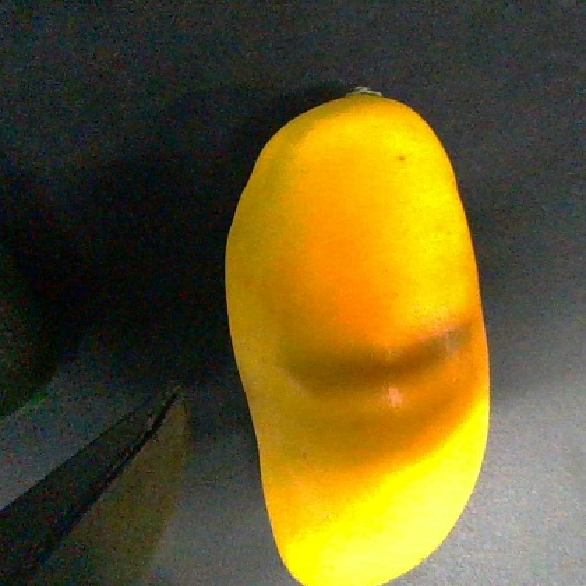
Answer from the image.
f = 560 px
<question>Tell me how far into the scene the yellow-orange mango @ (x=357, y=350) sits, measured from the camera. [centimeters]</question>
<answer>11.0 cm.</answer>
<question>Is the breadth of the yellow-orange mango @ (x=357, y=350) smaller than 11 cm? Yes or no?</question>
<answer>Yes.</answer>
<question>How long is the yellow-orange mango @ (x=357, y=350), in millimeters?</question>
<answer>106 mm.</answer>
